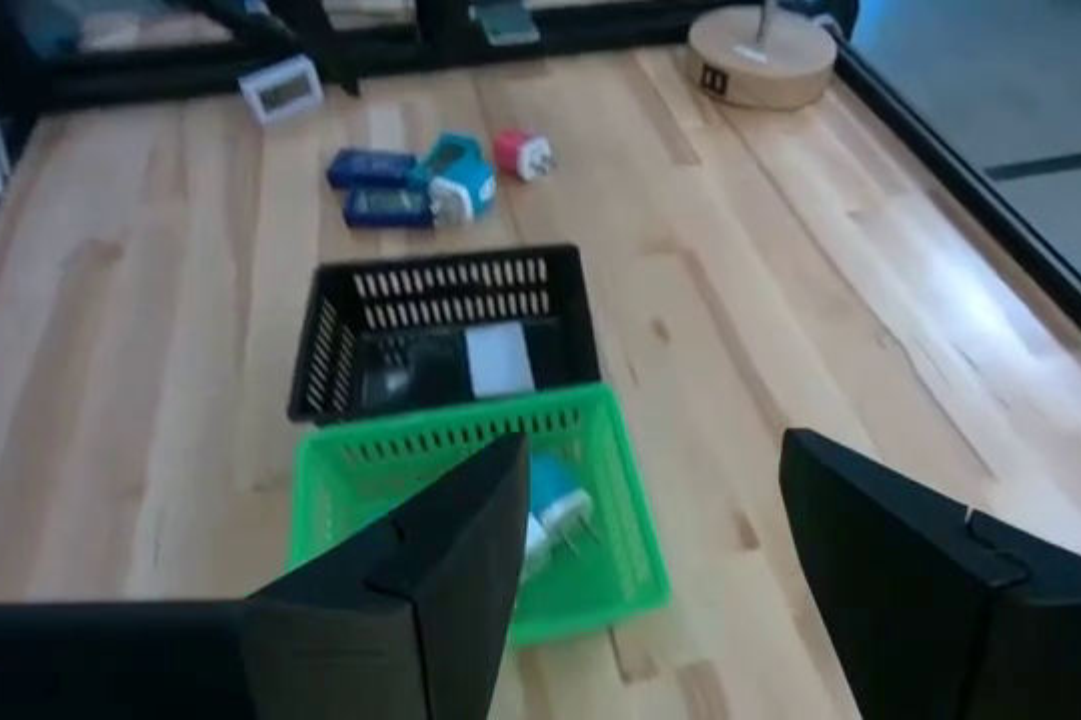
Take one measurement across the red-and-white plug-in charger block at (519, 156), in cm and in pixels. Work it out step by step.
Physical span ≈ 4.4 cm
Endpoints: (495, 156), (551, 156)
Apparent span = 551 − 495 = 56 px
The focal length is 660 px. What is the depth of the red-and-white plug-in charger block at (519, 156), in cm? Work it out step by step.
Depth = focal length × physical span ÷ apparent span = 660 × 4.4 ÷ 56 = 51.9 cm
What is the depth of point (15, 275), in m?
0.442
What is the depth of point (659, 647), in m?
0.304
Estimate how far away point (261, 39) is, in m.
0.574
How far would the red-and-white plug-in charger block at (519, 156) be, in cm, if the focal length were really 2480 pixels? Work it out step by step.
Depth = focal length × physical span ÷ apparent span = 2480 × 4.4 ÷ 56 = 194.9 cm
